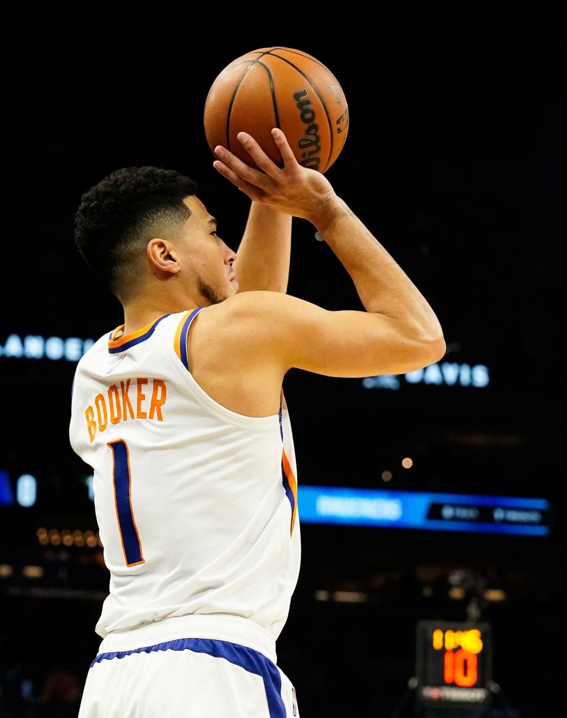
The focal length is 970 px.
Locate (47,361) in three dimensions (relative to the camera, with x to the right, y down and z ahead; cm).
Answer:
(-302, 4, 1245)

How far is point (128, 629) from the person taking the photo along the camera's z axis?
6.63 feet

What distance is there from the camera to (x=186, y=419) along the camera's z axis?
2.04 metres

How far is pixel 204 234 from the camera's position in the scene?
2.31 meters

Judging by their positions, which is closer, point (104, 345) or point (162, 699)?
point (162, 699)

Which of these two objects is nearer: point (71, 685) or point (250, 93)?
point (250, 93)

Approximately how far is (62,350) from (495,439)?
709cm

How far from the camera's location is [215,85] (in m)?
2.53

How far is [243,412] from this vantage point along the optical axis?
2.02 m

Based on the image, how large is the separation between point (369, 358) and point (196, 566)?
567 mm

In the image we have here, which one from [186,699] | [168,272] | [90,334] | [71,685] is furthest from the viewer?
[90,334]

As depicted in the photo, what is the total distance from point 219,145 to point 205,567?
1.06m

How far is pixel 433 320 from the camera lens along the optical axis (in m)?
2.17

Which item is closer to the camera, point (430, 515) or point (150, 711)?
point (150, 711)

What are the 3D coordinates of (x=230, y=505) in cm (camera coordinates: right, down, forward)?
(-11, 30, 200)

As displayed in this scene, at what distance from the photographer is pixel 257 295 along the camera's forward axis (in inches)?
81.4

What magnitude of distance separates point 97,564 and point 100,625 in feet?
41.9

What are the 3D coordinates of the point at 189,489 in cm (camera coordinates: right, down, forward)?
(-19, 27, 200)

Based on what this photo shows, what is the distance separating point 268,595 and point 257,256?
1056 mm

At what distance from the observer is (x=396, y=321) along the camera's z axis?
212 centimetres

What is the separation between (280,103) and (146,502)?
1.03 metres

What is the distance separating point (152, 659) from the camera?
1.91 metres

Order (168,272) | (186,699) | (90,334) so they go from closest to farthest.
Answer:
1. (186,699)
2. (168,272)
3. (90,334)
